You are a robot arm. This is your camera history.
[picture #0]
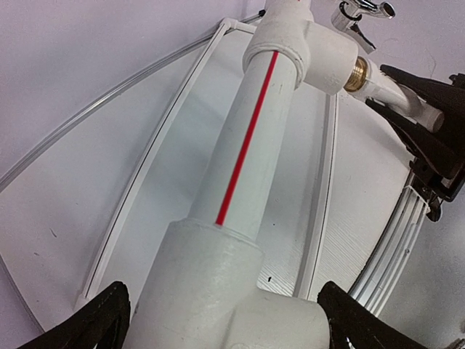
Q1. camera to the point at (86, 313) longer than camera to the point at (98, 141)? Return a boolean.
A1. false

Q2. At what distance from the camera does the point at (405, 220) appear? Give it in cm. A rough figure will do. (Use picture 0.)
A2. 50

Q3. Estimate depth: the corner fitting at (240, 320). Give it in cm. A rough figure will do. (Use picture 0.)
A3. 6

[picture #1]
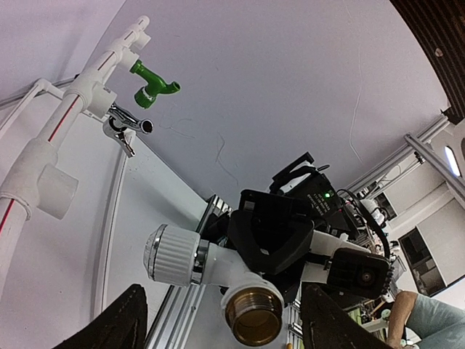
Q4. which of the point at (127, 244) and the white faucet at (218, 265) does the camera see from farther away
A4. point at (127, 244)

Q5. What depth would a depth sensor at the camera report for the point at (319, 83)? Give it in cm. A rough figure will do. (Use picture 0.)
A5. 13

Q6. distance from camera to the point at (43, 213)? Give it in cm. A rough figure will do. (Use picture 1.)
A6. 47

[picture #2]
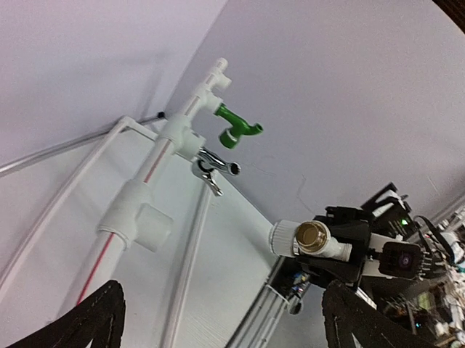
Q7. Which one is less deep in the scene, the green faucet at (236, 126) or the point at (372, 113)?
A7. green faucet at (236, 126)

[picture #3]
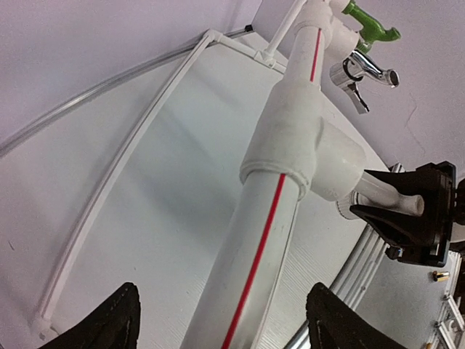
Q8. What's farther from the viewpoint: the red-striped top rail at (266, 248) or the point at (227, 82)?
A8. point at (227, 82)

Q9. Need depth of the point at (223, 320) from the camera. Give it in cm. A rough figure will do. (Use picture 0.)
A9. 6

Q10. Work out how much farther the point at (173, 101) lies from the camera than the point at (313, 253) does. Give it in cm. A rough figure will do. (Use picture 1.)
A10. 63

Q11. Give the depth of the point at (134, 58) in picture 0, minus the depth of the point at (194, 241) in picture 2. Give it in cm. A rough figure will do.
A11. -10

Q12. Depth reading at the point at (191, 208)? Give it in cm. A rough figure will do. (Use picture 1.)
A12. 87

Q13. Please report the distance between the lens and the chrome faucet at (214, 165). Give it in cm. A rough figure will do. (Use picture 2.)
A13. 35

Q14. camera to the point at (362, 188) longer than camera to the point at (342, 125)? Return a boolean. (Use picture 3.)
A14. false

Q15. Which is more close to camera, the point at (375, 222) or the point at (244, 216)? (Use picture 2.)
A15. point at (375, 222)

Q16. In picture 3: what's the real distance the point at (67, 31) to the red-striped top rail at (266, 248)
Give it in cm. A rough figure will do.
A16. 52

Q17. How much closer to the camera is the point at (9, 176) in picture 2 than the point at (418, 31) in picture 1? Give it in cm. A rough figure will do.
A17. 122

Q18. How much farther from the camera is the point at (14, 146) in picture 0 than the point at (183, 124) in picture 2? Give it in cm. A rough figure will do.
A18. 10

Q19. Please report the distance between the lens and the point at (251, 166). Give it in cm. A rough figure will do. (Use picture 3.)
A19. 11

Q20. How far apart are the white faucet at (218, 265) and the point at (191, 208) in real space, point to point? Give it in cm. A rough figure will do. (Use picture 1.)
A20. 75

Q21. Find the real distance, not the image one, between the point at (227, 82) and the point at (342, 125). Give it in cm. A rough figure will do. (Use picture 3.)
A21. 40

